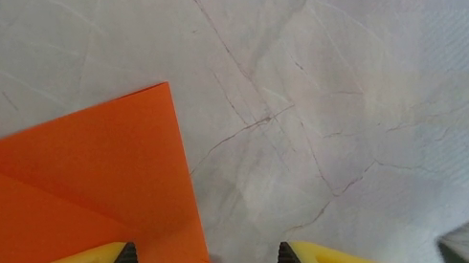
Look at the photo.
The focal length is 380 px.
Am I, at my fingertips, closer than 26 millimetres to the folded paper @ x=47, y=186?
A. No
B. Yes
A
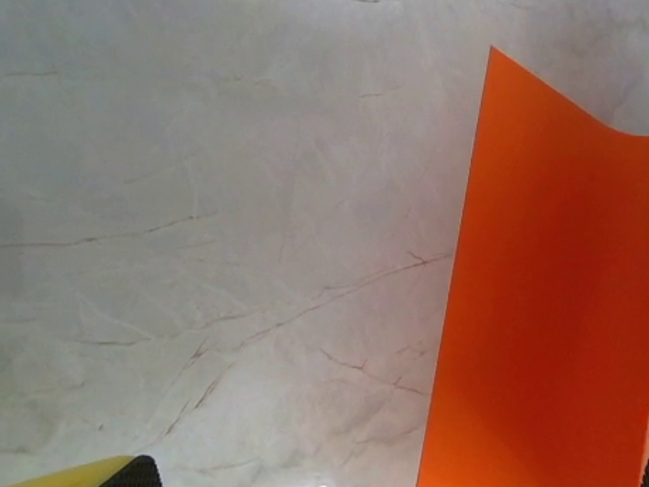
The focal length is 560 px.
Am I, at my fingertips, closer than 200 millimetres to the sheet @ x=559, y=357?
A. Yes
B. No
A
